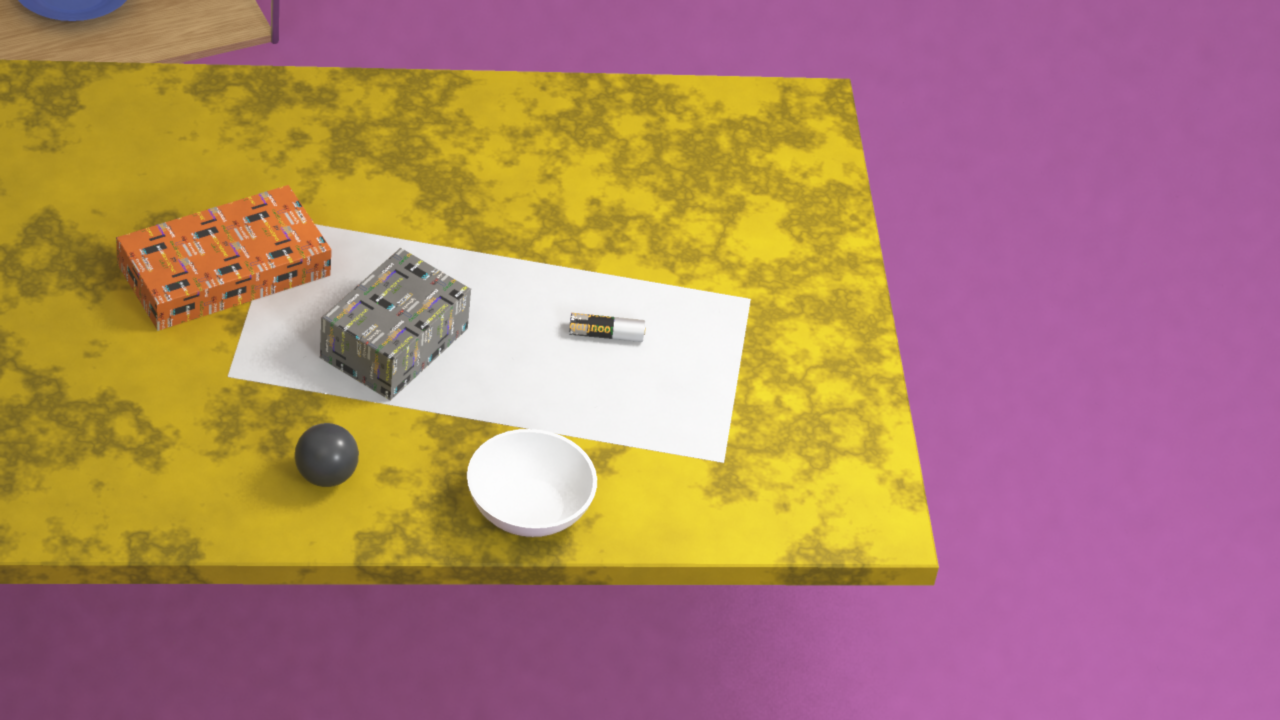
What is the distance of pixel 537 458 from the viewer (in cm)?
280.9

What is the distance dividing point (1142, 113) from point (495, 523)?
5.840 ft

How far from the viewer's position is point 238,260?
291.0 cm

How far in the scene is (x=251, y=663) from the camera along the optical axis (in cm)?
347.5

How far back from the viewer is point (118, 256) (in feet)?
9.608

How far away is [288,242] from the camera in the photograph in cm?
293.2

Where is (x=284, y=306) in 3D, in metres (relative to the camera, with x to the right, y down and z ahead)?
(-0.332, -0.050, 2.926)

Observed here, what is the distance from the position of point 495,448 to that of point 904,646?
0.934 meters

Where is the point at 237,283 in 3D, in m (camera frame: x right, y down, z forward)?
(-0.372, -0.071, 2.899)

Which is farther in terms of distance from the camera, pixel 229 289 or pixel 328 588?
pixel 328 588

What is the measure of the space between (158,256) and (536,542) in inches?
18.08

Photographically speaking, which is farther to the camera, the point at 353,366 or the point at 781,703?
the point at 781,703

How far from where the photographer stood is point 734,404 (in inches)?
114.16

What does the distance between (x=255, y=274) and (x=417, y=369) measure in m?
0.178

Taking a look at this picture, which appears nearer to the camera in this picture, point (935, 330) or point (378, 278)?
point (378, 278)

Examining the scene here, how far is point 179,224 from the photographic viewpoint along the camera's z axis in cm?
293.4

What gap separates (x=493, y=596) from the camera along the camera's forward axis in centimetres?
357.3
